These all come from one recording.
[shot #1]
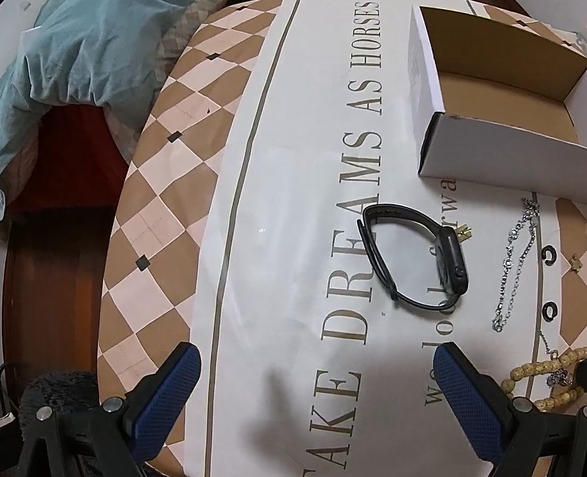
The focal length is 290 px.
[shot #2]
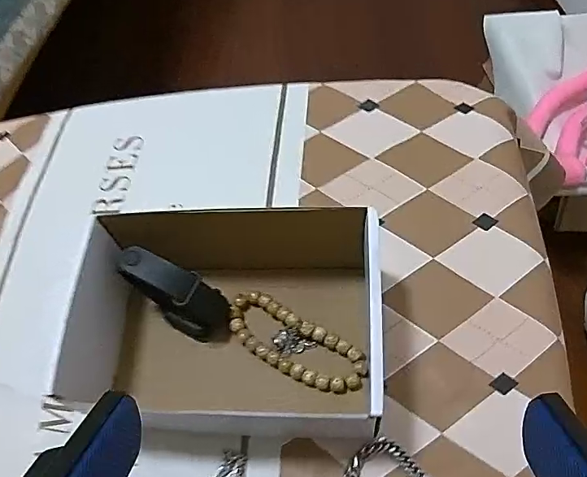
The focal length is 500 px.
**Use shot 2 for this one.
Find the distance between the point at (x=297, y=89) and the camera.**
0.443 metres

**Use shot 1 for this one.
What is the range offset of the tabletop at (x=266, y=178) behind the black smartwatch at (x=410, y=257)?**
0.039 metres

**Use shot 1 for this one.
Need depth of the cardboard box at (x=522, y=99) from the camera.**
0.173 metres

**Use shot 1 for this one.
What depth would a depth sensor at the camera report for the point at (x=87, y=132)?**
0.340 metres

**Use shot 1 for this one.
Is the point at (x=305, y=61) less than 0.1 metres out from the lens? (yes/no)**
No

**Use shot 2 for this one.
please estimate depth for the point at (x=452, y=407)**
0.282 metres

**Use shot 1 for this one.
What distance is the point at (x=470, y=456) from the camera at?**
0.120 metres

